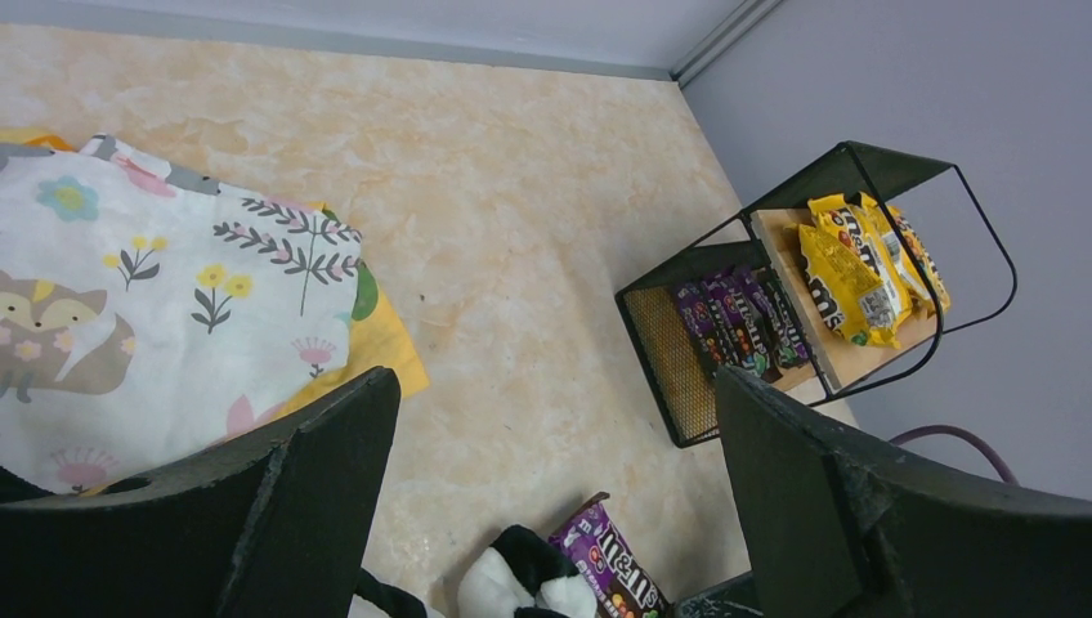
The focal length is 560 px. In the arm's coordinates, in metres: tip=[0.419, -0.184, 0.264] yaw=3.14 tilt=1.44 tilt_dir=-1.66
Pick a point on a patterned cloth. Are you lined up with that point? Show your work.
Patterned cloth: at (179, 290)
Where the gripper would land, going straight down: (319, 521)
Offset right in the picture ≈ -0.105 m
Offset up in the picture ≈ 0.103 m
Picture right, in the arm's axes = (cos(yaw), sin(yaw)) = (cos(3.14), sin(3.14)) = (-1.000, 0.002)
Picture up, in the arm's axes = (-sin(yaw), cos(yaw)) = (-0.002, -1.000)
Move = offset right × picture right + offset up × picture up = -0.105 × (-1.000, 0.002) + 0.103 × (-0.002, -1.000) = (0.105, -0.103) m
Target = tip + move = (0.419, -0.184) + (0.105, -0.103) = (0.524, -0.287) m
Length of the move = √(0.105² + (-0.103)²) = 0.147 m
Lined up (within 0.02 m)? 0.147 ≥ 0.02, so no
